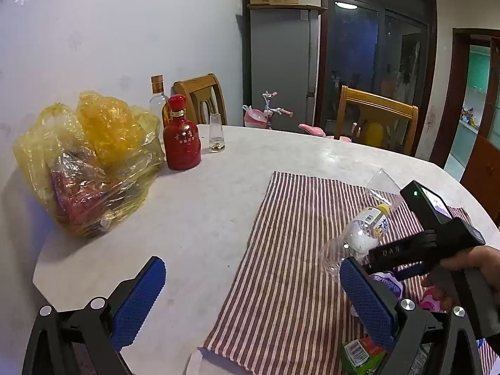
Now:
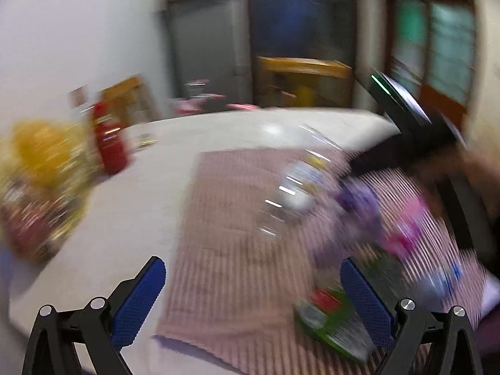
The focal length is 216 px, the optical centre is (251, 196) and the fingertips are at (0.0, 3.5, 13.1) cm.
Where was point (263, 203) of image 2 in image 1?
[329, 238]
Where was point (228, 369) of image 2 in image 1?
out of view
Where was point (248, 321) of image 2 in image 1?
[296, 352]
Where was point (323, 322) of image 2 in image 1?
[363, 364]
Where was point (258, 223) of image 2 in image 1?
[323, 258]
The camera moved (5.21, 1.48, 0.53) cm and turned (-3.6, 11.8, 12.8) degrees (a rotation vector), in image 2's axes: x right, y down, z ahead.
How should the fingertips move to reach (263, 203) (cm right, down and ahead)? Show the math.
Match in image 1: (329, 238)
Lens distortion: too large to triangulate
Depth by eye: about 37.9 cm
Right of the camera = (x - centre x) * depth / focal length = (263 - 251) * 37.9 / 216 = 2.1 cm
Down from the camera = (y - centre y) * depth / focal length = (203 - 196) * 37.9 / 216 = 1.2 cm
From the fingertips = (right, down, depth) - fingertips = (2.1, 1.2, 37.9) - (0.0, 3.5, 13.1) = (2.1, -2.3, 24.8) cm
If I closed now, would that point be between the fingertips? no
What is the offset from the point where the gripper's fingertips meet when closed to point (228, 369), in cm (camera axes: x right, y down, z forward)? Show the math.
Match in image 1: out of view, so can't triangulate
Depth by eye: about 17.8 cm
Right of the camera: about -2.5 cm
Down from the camera: about 18.7 cm
From the fingertips = (right, down, depth) - fingertips = (-2.5, 18.7, 17.8) - (0.0, 3.5, 13.1) = (-2.5, 15.2, 4.7) cm
If I closed now, would that point be between the fingertips? no
